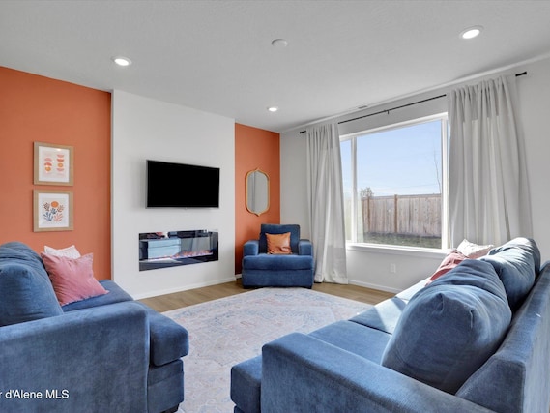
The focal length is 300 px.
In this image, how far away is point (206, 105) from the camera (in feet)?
13.8

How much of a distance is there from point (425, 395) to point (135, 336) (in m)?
1.27

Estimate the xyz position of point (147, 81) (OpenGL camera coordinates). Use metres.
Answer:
(-1.46, 1.42, -3.40)

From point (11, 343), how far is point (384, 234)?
406 centimetres

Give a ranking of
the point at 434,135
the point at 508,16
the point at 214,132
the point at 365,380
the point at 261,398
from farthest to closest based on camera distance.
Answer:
1. the point at 214,132
2. the point at 434,135
3. the point at 508,16
4. the point at 261,398
5. the point at 365,380

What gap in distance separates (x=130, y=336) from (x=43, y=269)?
97 cm

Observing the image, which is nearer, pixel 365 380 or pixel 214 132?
pixel 365 380

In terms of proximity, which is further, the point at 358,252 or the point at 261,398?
the point at 358,252

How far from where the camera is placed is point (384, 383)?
32.1 inches

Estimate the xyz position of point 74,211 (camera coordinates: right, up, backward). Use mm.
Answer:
(-2317, -56, -3459)

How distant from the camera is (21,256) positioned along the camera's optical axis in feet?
5.65

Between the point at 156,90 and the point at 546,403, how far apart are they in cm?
420

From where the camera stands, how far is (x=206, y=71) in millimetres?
3147

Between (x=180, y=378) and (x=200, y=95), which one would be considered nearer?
(x=180, y=378)

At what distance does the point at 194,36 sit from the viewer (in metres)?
2.51

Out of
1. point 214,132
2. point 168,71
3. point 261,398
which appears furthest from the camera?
point 214,132

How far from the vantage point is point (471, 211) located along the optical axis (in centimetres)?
323

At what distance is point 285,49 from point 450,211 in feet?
8.35

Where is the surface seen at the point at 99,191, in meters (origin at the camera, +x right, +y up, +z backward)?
(-2.15, 0.19, -3.65)

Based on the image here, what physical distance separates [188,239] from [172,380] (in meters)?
2.83

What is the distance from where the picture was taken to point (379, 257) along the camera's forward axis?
419cm

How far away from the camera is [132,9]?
2.19 meters

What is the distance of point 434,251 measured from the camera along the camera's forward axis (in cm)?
363
